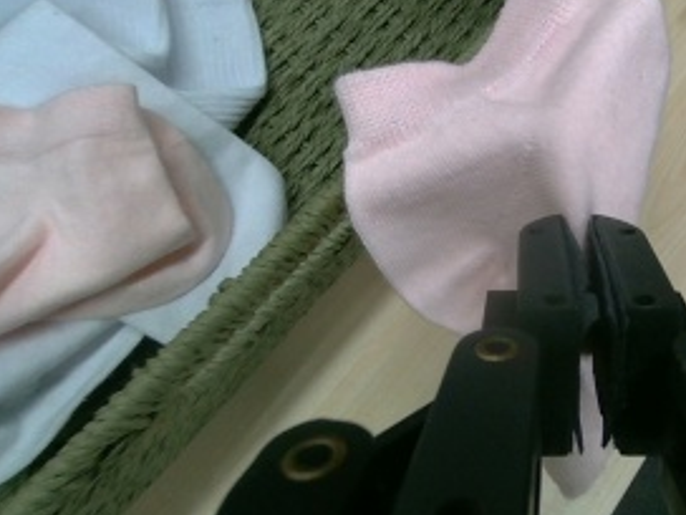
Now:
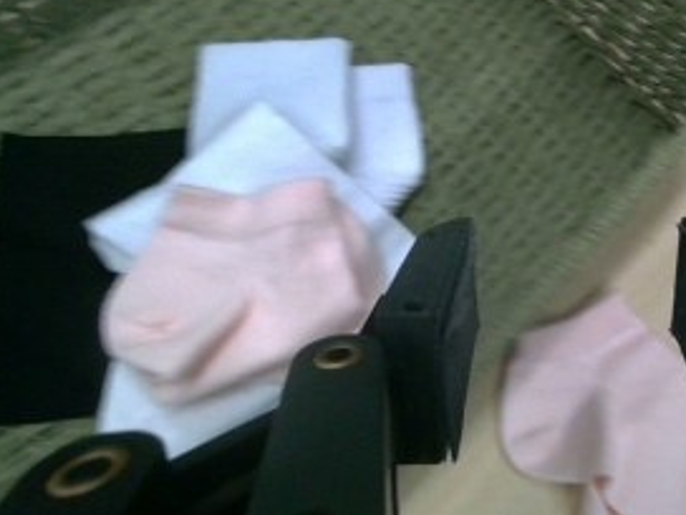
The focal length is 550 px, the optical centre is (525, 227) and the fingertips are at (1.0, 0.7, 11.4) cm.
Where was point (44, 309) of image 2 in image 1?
out of view
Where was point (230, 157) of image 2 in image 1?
[6, 64]
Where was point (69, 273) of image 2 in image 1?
out of view
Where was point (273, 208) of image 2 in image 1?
[63, 120]
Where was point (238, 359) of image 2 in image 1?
[35, 293]
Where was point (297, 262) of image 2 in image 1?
[99, 180]
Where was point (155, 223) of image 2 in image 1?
out of view
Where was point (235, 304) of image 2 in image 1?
[26, 231]
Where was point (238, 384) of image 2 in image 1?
[40, 322]
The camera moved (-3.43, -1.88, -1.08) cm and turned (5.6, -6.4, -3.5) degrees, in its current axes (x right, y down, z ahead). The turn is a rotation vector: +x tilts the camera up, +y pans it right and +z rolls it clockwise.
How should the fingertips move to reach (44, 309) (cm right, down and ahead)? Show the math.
Same point in image 1: out of view, so can't triangulate
Estimated depth ≈ 21.0 cm
Right of the camera ≈ -18.6 cm
Down from the camera ≈ 3.2 cm
Offset = (right, down, depth) − fingertips = (-18.6, 3.2, 21.0) − (1.0, 0.7, 11.4) = (-19.6, 2.5, 9.6) cm
Is that point where the fingertips would close? no
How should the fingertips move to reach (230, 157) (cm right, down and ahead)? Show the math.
Same point in image 1: (6, 64)
Lens distortion: small
Corrected for the turn = (6, 64) rotated by (-5.6, 6.4, 3.5) degrees = (130, 107)
Disparity in x = 130 − 230 = -100 px
Pixels from centre = 130 − 525 = -395 px
Depth = (focal length × move right − pixels from centre × move ahead) ÷ disparity = (550 × (-3.43) − (-395) × (-1.08)) ÷ (-100) = (-1886.5 − 426.6) ÷ (-100) = -2313.1 ÷ (-100) = 23.1 cm
Right of the camera = (x − centre x) × depth ÷ focal length = (230 − 525) × 23.1 ÷ 550 = -12.4 cm
Down from the camera = (y − centre y) × depth ÷ focal length = (157 − 227) × 23.1 ÷ 550 = -2.9 cm
Offset = (right, down, depth) − fingertips = (-12.4, -2.9, 23.1) − (1.0, 0.7, 11.4) = (-13.4, -3.6, 11.7) cm
Is that point where the fingertips would close? no
